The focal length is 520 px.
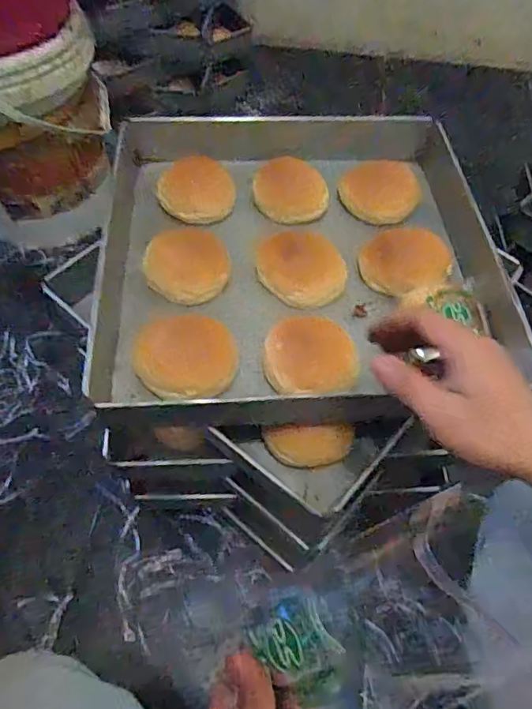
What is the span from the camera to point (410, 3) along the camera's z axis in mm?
1429

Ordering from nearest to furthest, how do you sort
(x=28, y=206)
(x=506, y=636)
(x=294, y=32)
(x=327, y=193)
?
(x=506, y=636), (x=327, y=193), (x=28, y=206), (x=294, y=32)

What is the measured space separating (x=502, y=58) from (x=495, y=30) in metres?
0.08

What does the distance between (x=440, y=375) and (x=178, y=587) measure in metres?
0.54

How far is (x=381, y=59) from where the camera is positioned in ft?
4.96

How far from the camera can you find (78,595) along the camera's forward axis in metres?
0.70

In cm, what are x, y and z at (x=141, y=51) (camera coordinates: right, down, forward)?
(-26.9, -65.4, 112.1)

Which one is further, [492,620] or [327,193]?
[327,193]

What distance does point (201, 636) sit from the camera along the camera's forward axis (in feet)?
2.24

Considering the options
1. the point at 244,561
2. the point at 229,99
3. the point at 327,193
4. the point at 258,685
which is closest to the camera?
the point at 258,685

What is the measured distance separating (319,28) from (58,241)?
1.00m

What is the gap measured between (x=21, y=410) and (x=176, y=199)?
46.0 cm

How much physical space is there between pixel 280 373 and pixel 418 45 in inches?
55.39

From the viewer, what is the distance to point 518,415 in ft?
1.08

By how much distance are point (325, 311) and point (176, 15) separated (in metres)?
0.90

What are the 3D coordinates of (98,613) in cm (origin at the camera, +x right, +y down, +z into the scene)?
(-22.4, 34.5, 69.2)

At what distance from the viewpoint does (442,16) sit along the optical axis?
1440mm

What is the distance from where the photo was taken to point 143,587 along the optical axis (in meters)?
0.71

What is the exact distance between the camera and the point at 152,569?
0.73 meters

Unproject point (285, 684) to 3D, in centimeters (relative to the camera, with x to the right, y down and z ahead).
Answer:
(1.2, 19.8, 31.2)

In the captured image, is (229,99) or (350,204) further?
(229,99)

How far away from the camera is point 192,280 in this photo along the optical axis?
559 mm

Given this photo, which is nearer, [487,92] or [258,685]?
[258,685]
